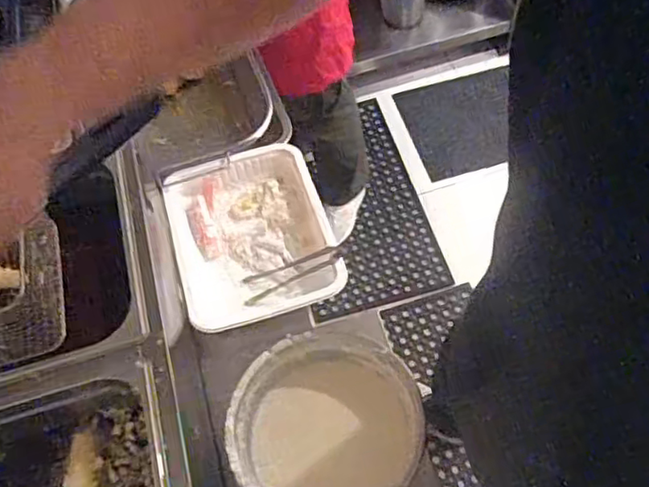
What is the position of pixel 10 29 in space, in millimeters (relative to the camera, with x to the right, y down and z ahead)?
(-573, -391, 1138)

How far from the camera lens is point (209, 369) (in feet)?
2.590

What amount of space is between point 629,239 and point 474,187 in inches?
63.75

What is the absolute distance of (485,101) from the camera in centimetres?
227.7

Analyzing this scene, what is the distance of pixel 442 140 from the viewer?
224.6 centimetres

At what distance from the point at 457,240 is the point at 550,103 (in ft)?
5.161

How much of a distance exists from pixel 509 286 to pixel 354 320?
319 millimetres

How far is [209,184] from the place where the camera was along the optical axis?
2.910 ft

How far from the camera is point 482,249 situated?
1.918 metres

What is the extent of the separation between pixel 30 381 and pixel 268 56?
2.680 feet

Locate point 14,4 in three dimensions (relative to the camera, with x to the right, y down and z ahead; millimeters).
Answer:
(-569, -440, 1147)

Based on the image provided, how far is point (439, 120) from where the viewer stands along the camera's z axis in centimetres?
225.5

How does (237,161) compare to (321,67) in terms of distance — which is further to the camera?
(321,67)

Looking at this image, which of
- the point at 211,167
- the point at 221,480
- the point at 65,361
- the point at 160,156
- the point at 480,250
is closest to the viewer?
the point at 65,361

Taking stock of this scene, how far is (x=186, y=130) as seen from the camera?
3.202 feet

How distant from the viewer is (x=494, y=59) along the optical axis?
2251mm

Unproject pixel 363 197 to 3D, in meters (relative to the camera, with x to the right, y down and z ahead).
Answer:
(0.122, -0.141, 1.860)

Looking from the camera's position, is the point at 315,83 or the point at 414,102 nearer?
the point at 315,83

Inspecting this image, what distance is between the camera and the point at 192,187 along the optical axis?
34.67 inches

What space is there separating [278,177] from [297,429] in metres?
0.361

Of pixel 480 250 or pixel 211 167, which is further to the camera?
pixel 480 250

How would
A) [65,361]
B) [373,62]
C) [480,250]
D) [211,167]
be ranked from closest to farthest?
[65,361] < [211,167] < [480,250] < [373,62]

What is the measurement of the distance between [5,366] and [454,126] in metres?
1.909
